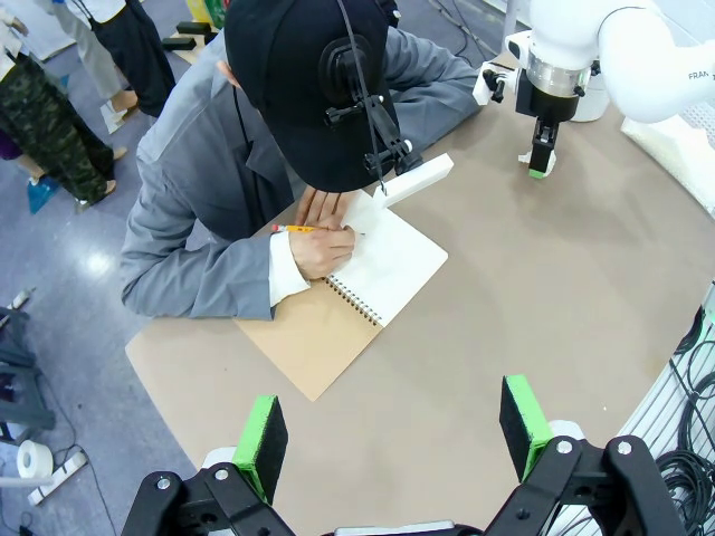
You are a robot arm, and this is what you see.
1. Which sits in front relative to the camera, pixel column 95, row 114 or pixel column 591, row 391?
pixel column 591, row 391
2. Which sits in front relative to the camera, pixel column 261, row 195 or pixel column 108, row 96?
pixel column 261, row 195
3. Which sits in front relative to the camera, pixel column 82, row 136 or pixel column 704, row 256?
pixel column 704, row 256
